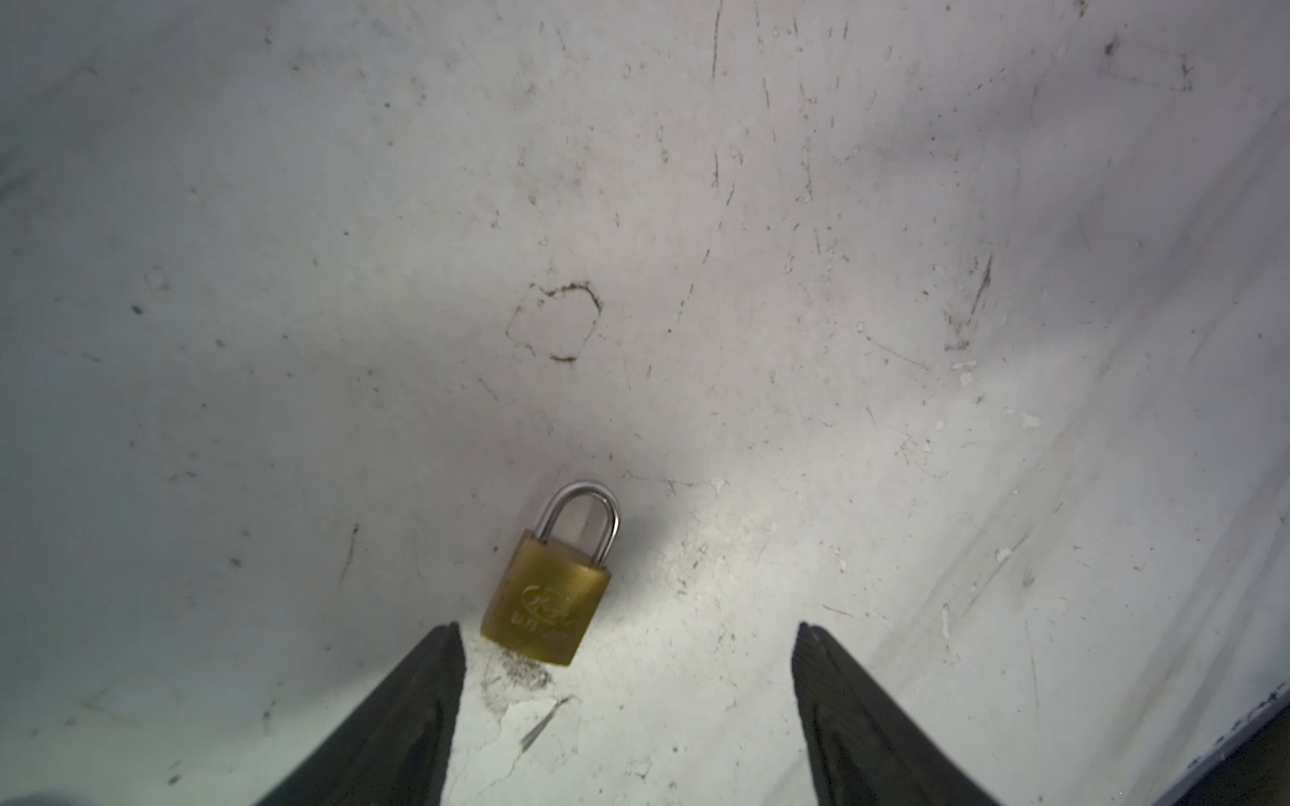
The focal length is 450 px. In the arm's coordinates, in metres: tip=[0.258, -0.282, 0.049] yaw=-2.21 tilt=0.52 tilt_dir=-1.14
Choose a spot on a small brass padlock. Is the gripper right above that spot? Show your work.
Small brass padlock: pixel (553, 586)
Going straight down, the gripper lands at: (606, 608)
Gap right in the image ≈ -0.015 m
Gap up in the image ≈ 0.008 m
Image right, in the arm's axes = (cos(yaw), sin(yaw)) = (cos(-2.21), sin(-2.21)) = (-0.597, -0.803)
Image up, in the arm's axes = (-sin(yaw), cos(yaw)) = (0.803, -0.597)
Move = gap right × image right + gap up × image up = -0.015 × (-0.597, -0.803) + 0.008 × (0.803, -0.597) = (0.015, 0.007) m
Goal = tip + move = (0.258, -0.282) + (0.015, 0.007) = (0.273, -0.275) m
Length of the move = √(0.015² + 0.007²) = 0.017 m
Lined up (within 0.02 m)? 0.017 < 0.02, so yes
